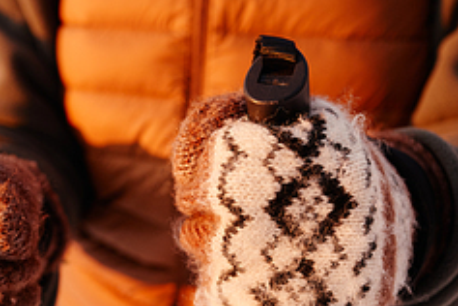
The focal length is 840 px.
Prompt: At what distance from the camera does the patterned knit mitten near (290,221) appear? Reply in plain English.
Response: The depth at the patterned knit mitten near (290,221) is 15.3 in.

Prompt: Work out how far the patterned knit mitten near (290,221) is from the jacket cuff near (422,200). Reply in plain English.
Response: The distance separating the patterned knit mitten near (290,221) and the jacket cuff near (422,200) is roughly 3.9 in.

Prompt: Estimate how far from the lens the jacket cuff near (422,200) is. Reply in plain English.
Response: The range from the camera to the jacket cuff near (422,200) is 17.7 in.

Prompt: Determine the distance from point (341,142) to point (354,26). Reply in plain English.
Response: Going straight from point (341,142) to point (354,26) covers 7.1 in.

